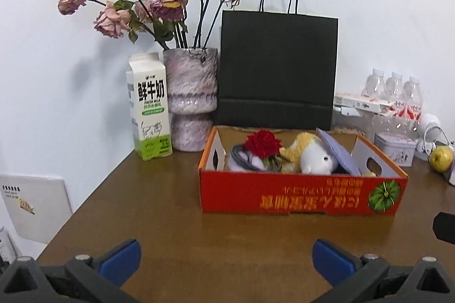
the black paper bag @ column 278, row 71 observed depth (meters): 0.537
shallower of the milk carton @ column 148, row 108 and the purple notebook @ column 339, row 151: purple notebook
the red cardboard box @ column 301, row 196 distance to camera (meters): 0.376
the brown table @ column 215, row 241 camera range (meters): 0.342
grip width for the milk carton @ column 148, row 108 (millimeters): 82
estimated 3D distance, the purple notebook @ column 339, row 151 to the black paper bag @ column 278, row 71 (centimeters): 23.9
